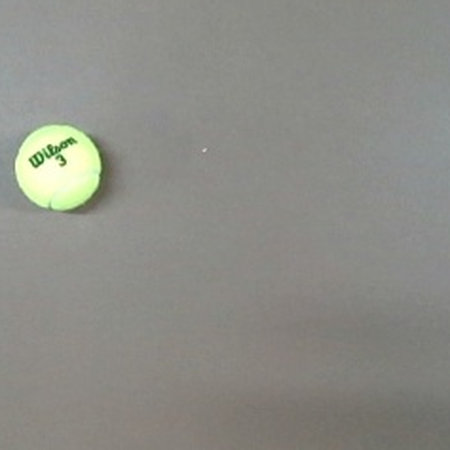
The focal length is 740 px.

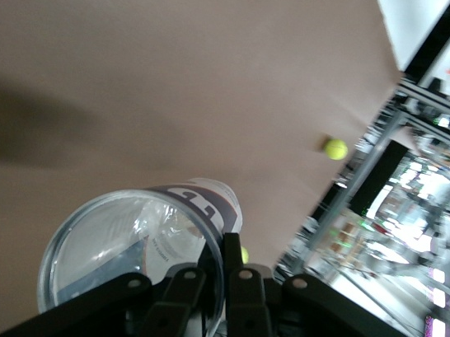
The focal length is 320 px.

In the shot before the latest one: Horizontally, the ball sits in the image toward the left.
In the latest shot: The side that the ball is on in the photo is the right.
